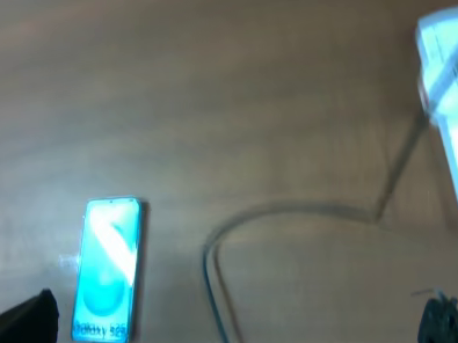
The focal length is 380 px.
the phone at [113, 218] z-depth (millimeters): 411
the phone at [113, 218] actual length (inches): 5.8
